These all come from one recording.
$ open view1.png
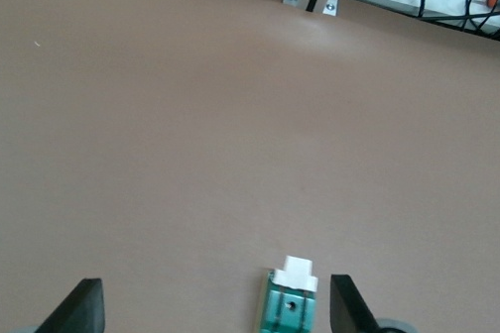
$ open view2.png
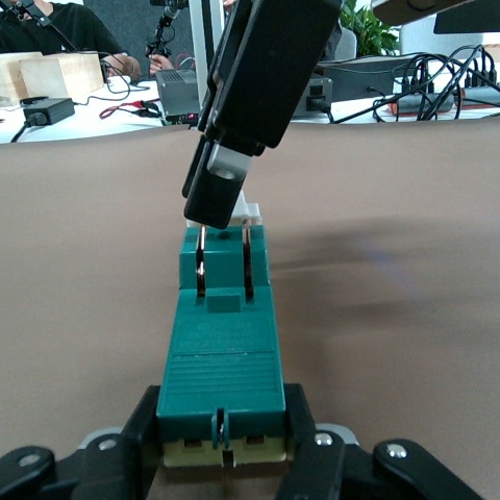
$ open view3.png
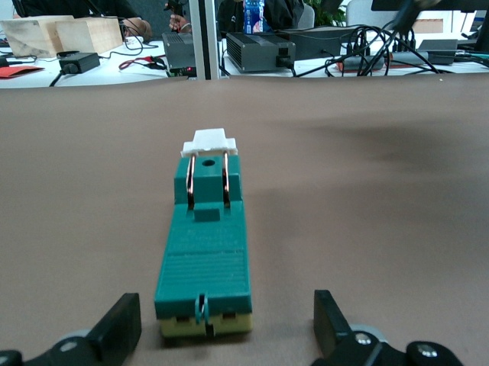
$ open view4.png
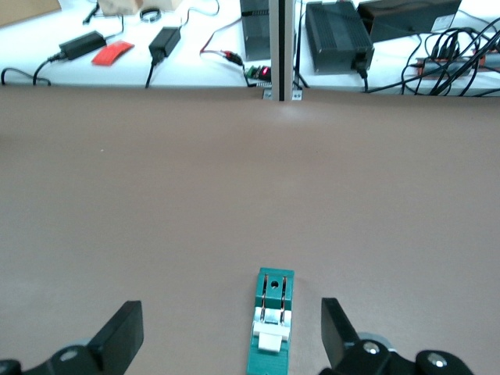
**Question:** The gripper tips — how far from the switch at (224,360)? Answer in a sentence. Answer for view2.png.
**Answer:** The switch at (224,360) sits 3.3 cm from the gripper's fingertips.

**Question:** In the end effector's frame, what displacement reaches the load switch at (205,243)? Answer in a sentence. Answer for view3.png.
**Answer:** The end effector reaches the load switch at (205,243) with its fingertips after moving 1.0 cm left, 3.5 cm up and 1.3 cm back.

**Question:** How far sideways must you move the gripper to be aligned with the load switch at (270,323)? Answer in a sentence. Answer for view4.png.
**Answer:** Seen from the wrist camera, the load switch at (270,323) is offset from the fingertips by 3.0 cm right.

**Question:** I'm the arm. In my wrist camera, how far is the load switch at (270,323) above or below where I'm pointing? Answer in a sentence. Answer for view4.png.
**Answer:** Seen from the wrist camera, the load switch at (270,323) sits off the gripper axis vertically, at 9.5 cm down.

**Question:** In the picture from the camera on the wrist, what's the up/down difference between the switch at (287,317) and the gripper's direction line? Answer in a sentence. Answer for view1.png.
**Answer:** The vertical component of the switch at (287,317)'s offset from the gripper axis, in the wrist image, is 10.5 cm down.

